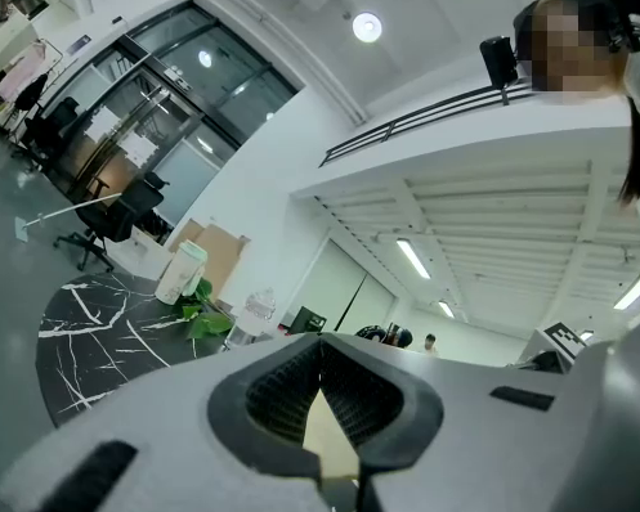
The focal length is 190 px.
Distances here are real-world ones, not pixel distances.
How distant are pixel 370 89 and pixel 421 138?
10.545ft

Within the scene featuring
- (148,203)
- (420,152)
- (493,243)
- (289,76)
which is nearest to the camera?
(420,152)

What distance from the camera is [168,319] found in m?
0.41

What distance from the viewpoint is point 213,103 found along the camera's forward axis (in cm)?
271.9

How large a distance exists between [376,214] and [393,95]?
106.25 inches

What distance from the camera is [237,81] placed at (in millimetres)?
2867

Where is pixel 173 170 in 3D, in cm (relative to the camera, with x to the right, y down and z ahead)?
(-245.5, -138.6, 259.8)

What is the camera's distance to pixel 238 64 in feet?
9.15

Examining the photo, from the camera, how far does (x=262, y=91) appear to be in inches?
125.31

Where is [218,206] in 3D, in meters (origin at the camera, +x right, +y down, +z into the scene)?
(-1.613, -0.767, 2.806)

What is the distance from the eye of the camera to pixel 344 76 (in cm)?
331.5

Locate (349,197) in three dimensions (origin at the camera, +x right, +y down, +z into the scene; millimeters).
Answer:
(505, -991, 3178)

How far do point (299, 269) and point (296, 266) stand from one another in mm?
80

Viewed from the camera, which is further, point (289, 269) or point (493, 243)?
point (289, 269)

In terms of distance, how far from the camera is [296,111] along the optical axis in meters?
3.32

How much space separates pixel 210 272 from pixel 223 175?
155.2cm

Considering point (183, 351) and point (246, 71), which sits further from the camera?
point (246, 71)

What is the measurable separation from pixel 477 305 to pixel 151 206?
249.77 inches

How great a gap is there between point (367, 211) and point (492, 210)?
190.9cm

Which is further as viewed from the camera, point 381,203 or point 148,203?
point 381,203

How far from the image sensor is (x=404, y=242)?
106.92 inches

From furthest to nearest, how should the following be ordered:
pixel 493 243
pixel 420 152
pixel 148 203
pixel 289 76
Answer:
pixel 289 76
pixel 493 243
pixel 148 203
pixel 420 152

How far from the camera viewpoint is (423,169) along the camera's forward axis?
5.091 feet
